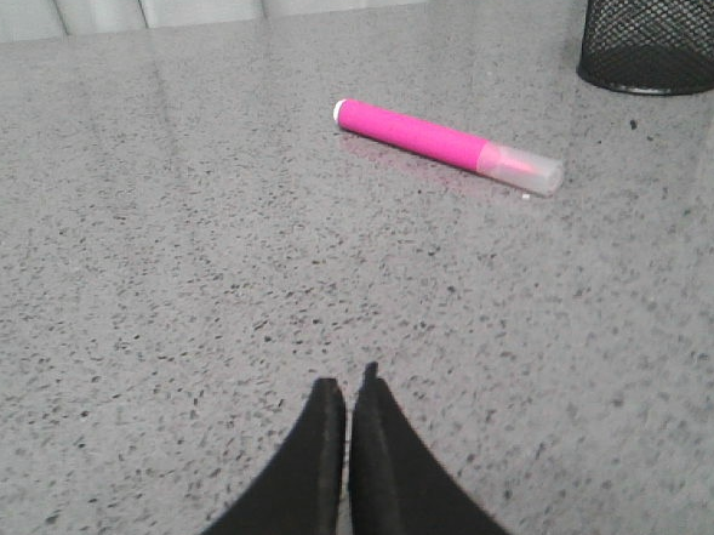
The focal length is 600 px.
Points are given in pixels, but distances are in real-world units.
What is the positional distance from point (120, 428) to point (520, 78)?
0.308 m

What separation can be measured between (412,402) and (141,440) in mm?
78

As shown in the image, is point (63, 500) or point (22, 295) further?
point (22, 295)

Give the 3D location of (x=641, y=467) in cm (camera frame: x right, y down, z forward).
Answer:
(7.2, 5.0, 15.4)

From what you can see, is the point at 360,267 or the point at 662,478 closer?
the point at 662,478

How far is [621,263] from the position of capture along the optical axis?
0.218 meters

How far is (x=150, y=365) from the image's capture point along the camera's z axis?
194 mm

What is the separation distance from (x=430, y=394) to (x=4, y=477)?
120 mm

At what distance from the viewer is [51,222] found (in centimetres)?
27.3

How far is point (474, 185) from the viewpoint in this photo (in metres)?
0.273

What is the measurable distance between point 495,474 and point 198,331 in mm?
107

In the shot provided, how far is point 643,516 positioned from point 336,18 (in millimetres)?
475

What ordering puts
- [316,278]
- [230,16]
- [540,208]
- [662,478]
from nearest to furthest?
[662,478], [316,278], [540,208], [230,16]

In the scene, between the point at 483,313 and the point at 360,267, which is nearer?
the point at 483,313

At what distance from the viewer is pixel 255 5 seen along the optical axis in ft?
1.762

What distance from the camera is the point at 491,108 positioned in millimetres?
340

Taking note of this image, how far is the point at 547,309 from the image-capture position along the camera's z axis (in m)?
0.202

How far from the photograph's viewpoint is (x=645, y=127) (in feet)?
0.995

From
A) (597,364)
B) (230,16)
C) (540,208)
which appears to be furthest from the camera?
(230,16)

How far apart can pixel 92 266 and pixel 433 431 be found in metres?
0.156

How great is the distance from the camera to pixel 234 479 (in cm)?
15.9

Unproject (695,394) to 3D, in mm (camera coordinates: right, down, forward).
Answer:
(94, 35, 170)

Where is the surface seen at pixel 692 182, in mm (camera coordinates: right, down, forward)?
(143, -36, 259)
